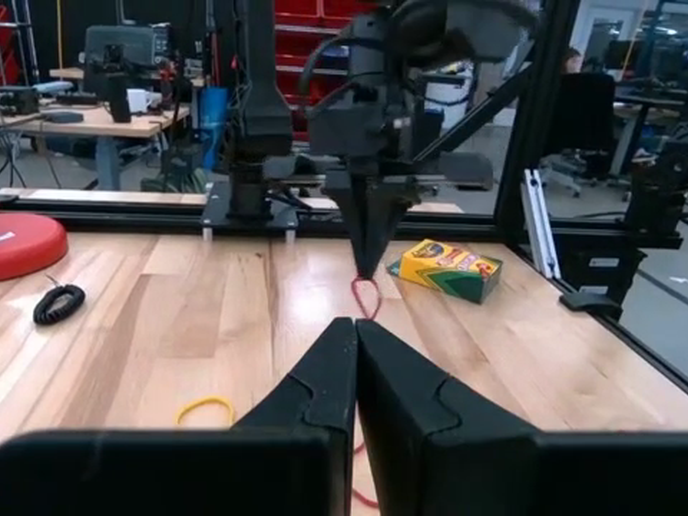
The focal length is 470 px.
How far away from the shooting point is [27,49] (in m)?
3.532

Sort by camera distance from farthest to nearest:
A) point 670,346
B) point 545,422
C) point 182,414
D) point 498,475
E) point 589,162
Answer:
point 589,162 > point 670,346 > point 545,422 > point 182,414 > point 498,475

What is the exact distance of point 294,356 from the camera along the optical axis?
0.382 meters

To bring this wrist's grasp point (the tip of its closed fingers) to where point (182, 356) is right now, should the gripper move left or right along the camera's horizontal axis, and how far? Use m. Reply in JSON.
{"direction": "left", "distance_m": 0.133}

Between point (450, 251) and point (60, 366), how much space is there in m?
0.413

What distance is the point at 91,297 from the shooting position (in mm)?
432

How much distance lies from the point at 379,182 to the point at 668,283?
9.831 feet

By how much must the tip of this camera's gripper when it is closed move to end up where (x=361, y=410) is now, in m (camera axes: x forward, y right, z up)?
(-0.015, 0.001, -0.011)

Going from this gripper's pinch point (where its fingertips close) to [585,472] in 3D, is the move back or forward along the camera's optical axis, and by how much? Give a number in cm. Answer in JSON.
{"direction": "back", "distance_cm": 7.3}

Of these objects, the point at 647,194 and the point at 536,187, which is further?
the point at 647,194

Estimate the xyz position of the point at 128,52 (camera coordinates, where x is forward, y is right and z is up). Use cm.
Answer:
(224.5, -107.9, 102.8)

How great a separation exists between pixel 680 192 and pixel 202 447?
2.668 feet

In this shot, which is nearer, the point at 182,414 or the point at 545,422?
the point at 182,414

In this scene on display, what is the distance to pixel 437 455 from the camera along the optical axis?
5.6 cm

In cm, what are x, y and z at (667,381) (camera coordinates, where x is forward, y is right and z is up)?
(40.3, 26.9, -10.4)

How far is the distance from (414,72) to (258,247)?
0.307 meters

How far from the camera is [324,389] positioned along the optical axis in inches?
2.77

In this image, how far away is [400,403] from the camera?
0.068 meters

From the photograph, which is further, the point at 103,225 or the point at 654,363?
the point at 103,225

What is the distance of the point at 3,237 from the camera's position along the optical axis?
47.8 cm

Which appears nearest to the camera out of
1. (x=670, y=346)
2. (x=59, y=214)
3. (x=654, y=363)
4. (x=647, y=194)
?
(x=654, y=363)

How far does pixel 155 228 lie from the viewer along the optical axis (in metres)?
0.594

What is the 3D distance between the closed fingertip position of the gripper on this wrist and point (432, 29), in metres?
0.269

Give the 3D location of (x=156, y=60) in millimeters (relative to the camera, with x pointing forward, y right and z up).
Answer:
(2190, -909, 955)

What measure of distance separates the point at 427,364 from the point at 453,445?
27 millimetres

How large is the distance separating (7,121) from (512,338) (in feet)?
6.077

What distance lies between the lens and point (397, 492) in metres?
0.074
